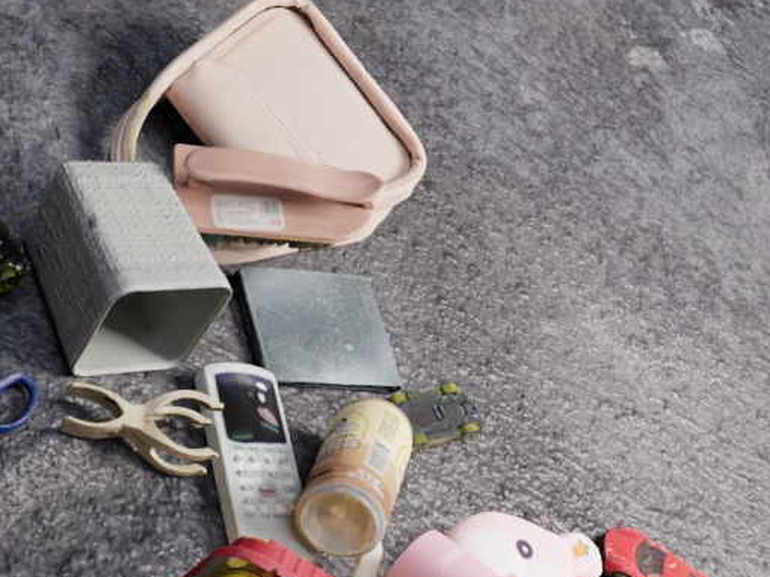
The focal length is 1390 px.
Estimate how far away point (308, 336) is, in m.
1.002
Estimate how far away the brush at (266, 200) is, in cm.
95.0
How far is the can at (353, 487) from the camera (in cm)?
91.3
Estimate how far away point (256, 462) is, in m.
0.904
